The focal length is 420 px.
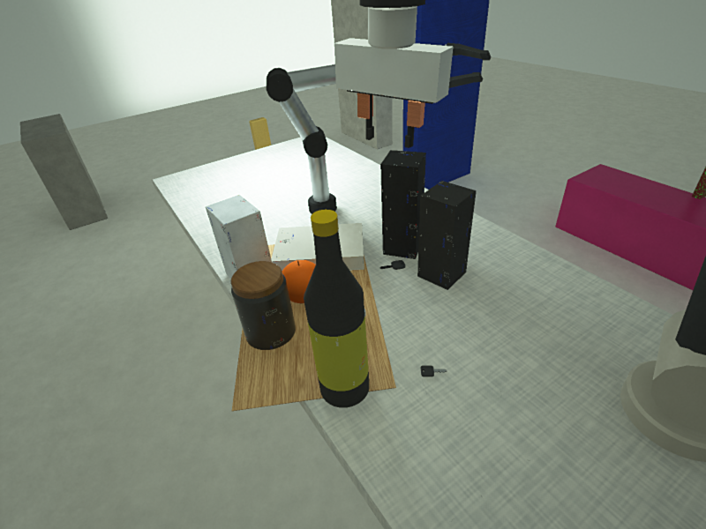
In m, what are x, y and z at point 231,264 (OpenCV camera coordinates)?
(-0.234, -0.001, 0.808)

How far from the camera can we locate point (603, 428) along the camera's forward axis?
562mm

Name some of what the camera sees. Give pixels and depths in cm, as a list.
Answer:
- bottle (336,318): 50.3 cm
- key (430,370): 65.2 cm
- box (445,233): 73.7 cm
- jar (263,305): 64.4 cm

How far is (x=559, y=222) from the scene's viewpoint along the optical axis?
217.4 centimetres

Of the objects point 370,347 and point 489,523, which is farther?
point 370,347

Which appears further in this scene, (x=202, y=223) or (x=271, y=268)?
(x=202, y=223)

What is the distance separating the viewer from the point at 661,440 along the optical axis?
528 mm

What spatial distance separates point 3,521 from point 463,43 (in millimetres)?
2695

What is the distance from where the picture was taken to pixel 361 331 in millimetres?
542

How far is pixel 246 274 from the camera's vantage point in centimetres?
66.6

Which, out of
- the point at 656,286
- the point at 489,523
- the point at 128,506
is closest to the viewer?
the point at 489,523

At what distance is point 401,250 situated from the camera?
0.888 m

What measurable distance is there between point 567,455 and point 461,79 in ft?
2.585

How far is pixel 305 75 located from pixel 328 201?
0.292 m

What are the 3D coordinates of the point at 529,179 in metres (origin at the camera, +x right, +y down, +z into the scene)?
(1.121, -0.542, 2.664)

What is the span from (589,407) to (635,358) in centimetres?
13.6

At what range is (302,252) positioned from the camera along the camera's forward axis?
87.4 centimetres

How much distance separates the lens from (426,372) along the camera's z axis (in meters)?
0.650
